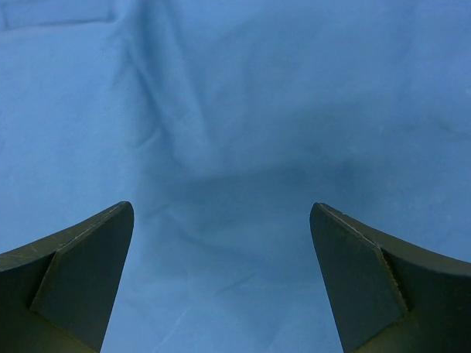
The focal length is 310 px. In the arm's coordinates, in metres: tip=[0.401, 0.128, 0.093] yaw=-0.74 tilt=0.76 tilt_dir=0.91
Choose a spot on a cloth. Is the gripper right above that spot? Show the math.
Cloth: at (224, 107)
Going straight down, the gripper lands at: (226, 177)
Gap right in the picture ≈ -0.002 m
Gap up in the picture ≈ 0.054 m
Picture right, in the arm's axes = (cos(yaw), sin(yaw)) = (cos(-0.74), sin(-0.74)) = (0.738, -0.674)
Picture up, in the arm's axes = (-sin(yaw), cos(yaw)) = (0.674, 0.738)
Move = gap right × picture right + gap up × picture up = -0.002 × (0.738, -0.674) + 0.054 × (0.674, 0.738) = (0.035, 0.041) m
New position = tip + move = (0.401, 0.128) + (0.035, 0.041) = (0.436, 0.169) m
Length of the move = √(0.035² + 0.041²) = 0.054 m
Lined up (within 0.02 m)? 0.054 ≥ 0.02, so no
